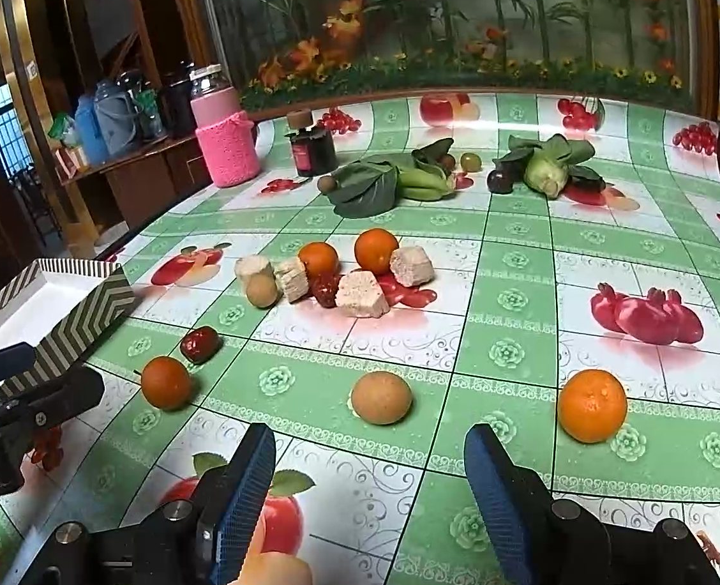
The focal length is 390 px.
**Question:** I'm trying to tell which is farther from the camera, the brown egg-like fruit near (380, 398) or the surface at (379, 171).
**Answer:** surface at (379, 171)

